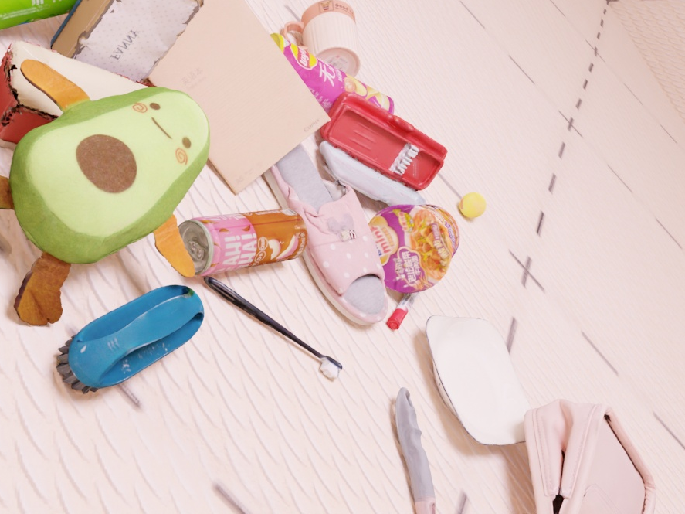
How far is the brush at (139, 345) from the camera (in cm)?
58.6
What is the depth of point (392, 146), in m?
0.92
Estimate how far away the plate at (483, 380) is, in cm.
86.7
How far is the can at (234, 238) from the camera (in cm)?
73.0
